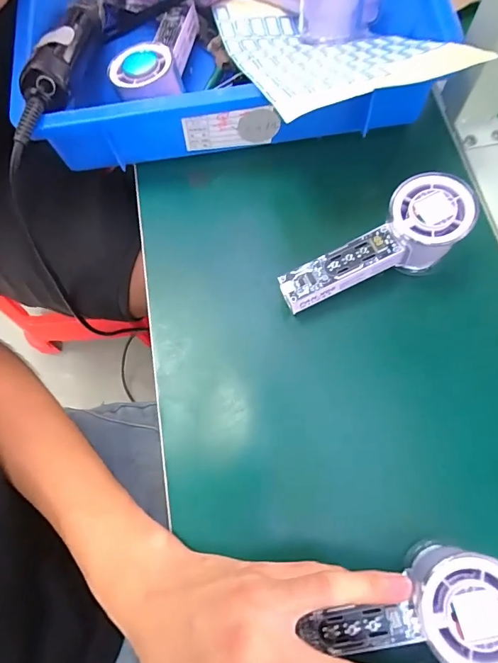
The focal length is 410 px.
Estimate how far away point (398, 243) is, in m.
0.29
